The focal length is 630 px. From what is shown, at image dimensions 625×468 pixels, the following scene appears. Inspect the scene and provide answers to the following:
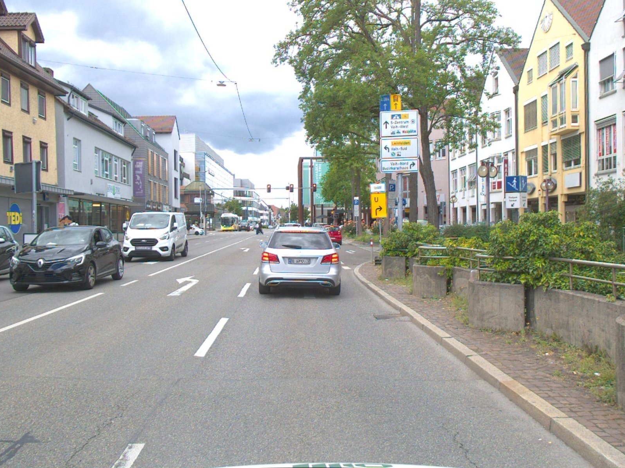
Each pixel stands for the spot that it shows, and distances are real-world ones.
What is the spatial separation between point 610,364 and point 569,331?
163cm

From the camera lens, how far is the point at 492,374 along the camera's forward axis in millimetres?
6384

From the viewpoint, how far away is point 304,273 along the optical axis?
13.0 metres

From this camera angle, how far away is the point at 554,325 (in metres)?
7.67

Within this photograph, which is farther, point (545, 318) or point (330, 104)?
point (330, 104)

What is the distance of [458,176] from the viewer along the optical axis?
218 ft

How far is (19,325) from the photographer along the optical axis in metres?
9.21

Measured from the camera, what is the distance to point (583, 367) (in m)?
6.29

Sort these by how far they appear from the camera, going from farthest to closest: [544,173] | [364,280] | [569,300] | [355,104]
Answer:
1. [544,173]
2. [355,104]
3. [364,280]
4. [569,300]

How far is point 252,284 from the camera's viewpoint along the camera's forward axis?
1612 centimetres

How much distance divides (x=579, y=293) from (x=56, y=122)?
119ft

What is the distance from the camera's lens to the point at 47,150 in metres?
35.3

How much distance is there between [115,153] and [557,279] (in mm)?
45482

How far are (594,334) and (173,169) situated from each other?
69563 mm

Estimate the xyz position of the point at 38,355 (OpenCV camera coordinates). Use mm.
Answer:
(-3101, 1314, 7122)

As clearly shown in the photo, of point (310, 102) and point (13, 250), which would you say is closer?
point (13, 250)

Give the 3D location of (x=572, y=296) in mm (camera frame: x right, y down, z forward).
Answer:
(3038, 697, 7383)

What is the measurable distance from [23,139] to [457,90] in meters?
21.7

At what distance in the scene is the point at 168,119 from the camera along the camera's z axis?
7515 cm

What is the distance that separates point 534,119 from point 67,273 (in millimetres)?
39745

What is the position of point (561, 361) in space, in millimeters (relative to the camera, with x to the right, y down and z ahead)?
(2630, 1289, 6682)

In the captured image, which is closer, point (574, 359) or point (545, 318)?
point (574, 359)

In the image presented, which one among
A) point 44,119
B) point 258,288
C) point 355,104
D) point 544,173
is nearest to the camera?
point 258,288
